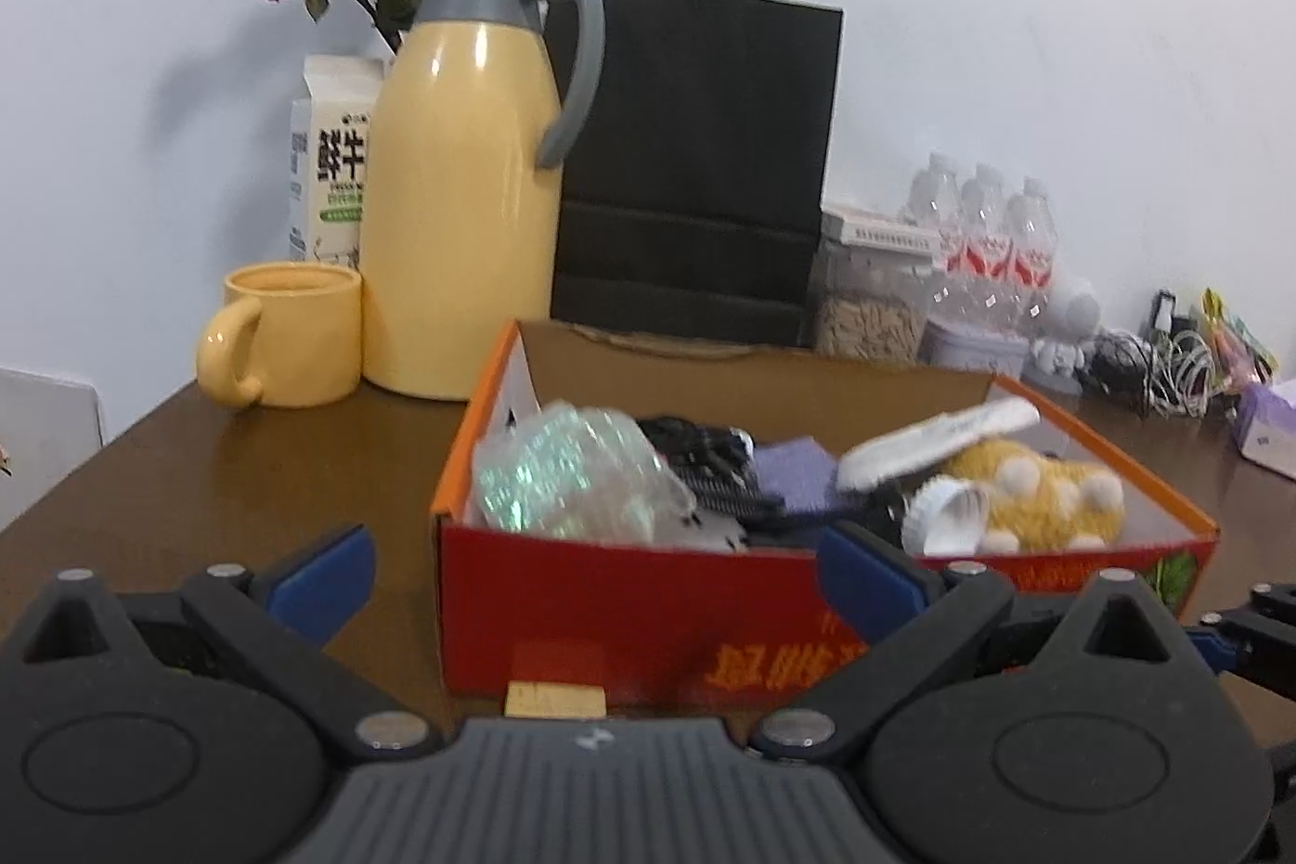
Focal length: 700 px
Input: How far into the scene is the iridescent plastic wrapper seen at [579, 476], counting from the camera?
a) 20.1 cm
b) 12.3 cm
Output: a)
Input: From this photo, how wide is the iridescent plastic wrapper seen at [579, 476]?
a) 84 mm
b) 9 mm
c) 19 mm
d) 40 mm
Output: d)
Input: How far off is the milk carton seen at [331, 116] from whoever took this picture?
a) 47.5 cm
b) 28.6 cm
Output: a)
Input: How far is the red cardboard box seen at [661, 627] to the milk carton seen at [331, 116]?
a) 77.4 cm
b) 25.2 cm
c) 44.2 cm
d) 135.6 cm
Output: c)
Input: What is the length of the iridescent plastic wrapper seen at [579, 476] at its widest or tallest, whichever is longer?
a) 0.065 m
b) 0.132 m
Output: a)
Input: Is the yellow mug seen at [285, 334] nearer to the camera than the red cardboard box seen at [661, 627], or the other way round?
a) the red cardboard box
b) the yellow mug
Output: a)
